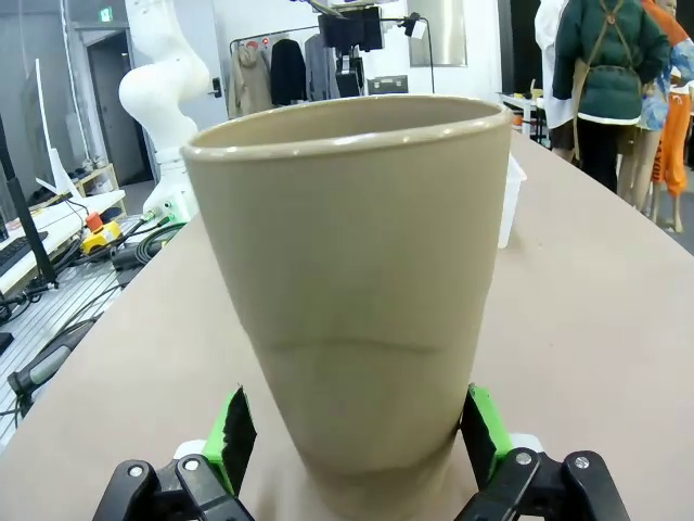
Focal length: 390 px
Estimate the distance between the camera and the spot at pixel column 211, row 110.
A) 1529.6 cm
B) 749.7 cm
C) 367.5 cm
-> C) 367.5 cm
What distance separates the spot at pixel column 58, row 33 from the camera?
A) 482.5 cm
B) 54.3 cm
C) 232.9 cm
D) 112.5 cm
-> C) 232.9 cm
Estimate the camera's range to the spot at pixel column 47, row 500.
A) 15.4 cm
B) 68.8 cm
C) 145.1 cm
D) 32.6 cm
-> A) 15.4 cm
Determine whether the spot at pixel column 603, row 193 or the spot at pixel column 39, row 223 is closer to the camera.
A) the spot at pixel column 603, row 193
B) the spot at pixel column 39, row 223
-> A) the spot at pixel column 603, row 193
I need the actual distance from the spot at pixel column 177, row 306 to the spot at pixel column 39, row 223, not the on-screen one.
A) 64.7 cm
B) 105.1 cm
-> B) 105.1 cm
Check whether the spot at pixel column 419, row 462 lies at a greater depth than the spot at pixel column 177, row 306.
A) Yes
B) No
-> B) No
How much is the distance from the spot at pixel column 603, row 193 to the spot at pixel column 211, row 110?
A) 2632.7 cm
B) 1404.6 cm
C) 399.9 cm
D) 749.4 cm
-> C) 399.9 cm
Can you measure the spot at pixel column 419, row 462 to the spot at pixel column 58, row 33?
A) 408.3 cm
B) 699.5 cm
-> A) 408.3 cm
